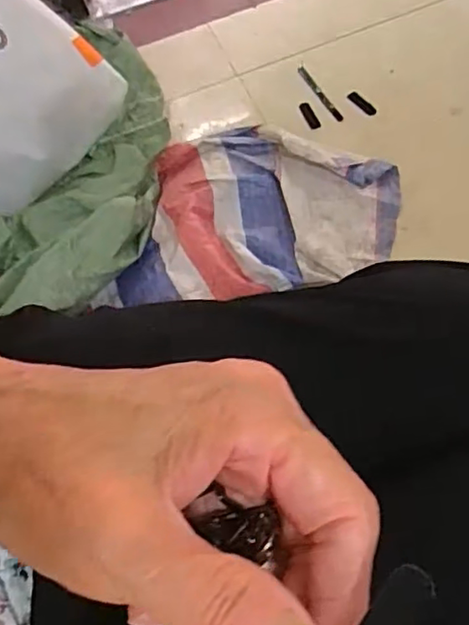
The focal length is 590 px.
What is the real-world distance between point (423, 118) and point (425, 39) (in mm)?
161

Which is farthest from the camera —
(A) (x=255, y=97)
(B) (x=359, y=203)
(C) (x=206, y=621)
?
(A) (x=255, y=97)

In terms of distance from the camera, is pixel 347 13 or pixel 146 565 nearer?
pixel 146 565

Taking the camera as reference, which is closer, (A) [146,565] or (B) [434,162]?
(A) [146,565]

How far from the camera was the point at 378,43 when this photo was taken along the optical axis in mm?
959

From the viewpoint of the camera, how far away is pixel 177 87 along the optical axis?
97.3 cm

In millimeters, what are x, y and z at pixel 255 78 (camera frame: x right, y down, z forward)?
(40, -382, 973)

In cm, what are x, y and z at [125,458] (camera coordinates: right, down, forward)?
(-2.6, 3.7, 15.7)

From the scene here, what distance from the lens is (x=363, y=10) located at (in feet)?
3.23

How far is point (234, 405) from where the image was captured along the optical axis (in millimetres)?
162

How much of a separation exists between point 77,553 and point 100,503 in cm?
1.1

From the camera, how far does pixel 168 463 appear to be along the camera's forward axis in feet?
0.52

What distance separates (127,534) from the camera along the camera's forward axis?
143mm

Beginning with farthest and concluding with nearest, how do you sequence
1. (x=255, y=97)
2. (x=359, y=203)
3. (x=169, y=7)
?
(x=169, y=7)
(x=255, y=97)
(x=359, y=203)

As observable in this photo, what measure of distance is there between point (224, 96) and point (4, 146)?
346 mm

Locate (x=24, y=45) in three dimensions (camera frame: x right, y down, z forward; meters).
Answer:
(-0.246, -0.325, 0.775)

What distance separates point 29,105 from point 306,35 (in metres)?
0.47

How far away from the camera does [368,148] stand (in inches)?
35.81

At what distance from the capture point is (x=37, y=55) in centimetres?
78.3

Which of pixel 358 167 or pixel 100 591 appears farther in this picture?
pixel 358 167

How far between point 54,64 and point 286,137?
31.4 cm

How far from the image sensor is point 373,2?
0.99m

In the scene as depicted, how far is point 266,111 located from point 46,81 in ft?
1.07
